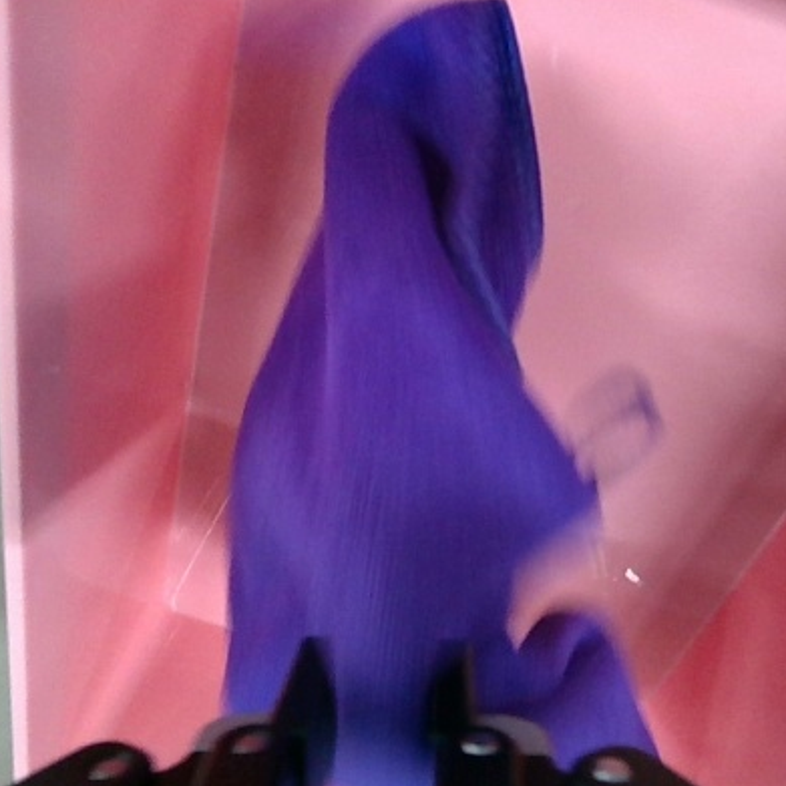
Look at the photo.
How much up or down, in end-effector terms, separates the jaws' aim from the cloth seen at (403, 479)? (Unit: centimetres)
4.7 centimetres up
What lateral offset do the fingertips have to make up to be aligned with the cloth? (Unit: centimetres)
0.4 centimetres to the right
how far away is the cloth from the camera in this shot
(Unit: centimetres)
About 14.6 centimetres
